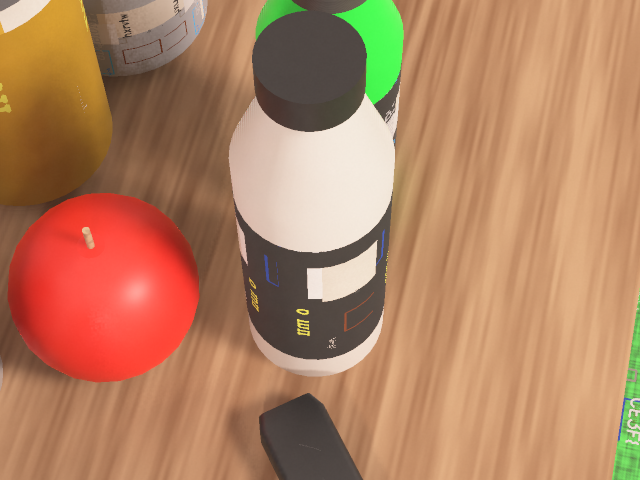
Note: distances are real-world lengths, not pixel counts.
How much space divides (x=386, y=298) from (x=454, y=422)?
0.174ft

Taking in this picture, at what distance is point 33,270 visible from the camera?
44.1cm

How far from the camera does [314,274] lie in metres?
0.412

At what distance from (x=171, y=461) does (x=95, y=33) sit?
0.164 meters

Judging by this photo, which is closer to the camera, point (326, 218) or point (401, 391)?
point (326, 218)

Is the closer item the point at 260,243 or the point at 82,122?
the point at 260,243

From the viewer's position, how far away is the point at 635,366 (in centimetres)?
118.1

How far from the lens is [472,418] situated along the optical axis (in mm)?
473

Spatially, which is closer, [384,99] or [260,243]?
[260,243]

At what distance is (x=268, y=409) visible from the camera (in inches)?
18.70

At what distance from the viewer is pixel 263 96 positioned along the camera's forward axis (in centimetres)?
35.6

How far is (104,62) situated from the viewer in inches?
20.80

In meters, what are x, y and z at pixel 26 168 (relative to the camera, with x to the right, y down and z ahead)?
(-0.105, -0.026, 0.487)

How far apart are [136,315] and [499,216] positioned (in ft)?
0.491

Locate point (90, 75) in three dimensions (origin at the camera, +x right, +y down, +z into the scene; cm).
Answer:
(-8.1, -5.8, 48.0)

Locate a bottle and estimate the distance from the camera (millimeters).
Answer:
[312, 196], 378 millimeters

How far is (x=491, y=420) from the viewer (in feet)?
1.550

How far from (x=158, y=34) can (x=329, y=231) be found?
16.6 cm
